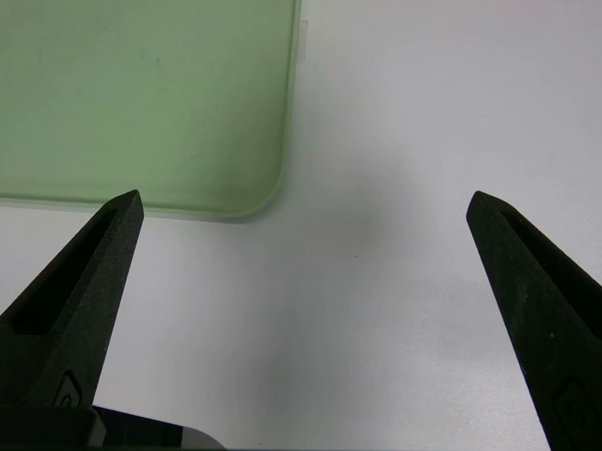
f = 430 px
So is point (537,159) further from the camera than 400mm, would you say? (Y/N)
N
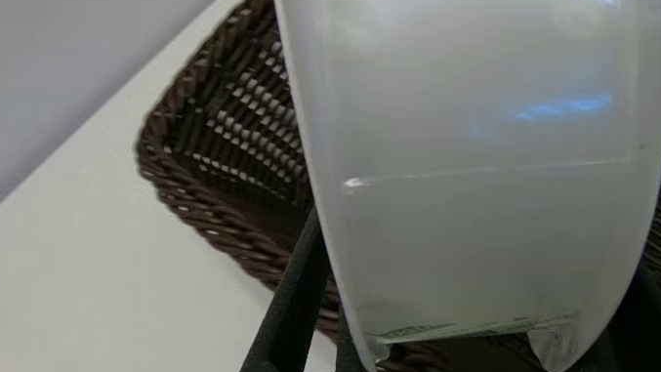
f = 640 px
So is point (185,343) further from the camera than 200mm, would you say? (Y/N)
Y
